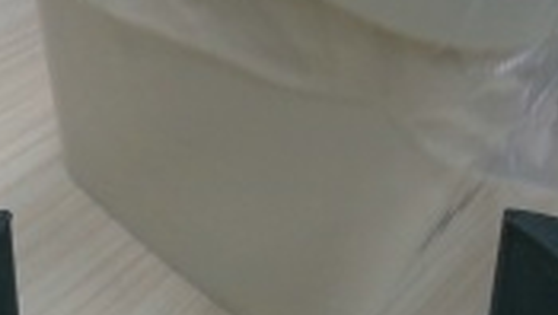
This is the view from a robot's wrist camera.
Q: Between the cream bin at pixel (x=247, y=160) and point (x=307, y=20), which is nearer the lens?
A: point (x=307, y=20)
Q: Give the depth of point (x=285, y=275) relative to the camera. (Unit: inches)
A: 8.1
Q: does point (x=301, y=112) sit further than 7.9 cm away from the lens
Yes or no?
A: Yes
